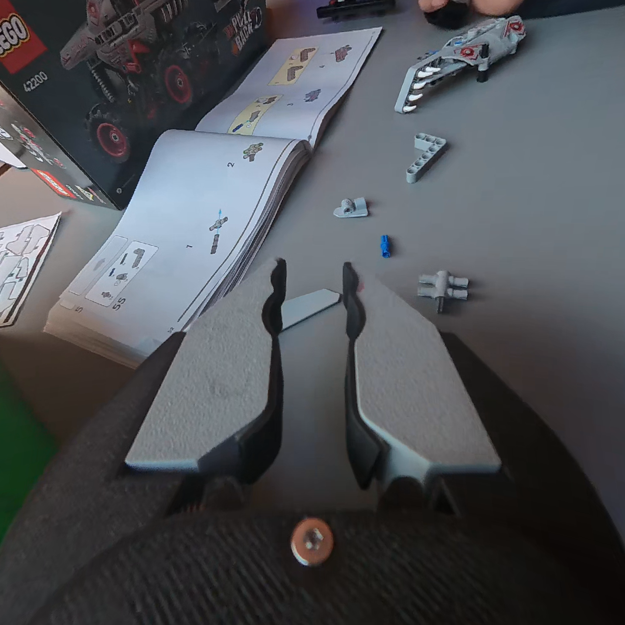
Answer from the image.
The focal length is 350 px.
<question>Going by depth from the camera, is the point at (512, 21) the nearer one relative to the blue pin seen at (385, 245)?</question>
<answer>No</answer>
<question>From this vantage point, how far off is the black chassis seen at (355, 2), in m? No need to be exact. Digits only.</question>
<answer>0.36</answer>
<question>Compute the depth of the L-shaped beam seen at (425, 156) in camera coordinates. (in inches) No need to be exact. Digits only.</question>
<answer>9</answer>
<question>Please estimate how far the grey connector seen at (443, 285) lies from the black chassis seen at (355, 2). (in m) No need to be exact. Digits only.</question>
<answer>0.36</answer>
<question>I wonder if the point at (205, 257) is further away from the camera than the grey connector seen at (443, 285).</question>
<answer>Yes</answer>
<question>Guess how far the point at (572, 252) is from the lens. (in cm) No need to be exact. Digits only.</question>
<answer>18</answer>
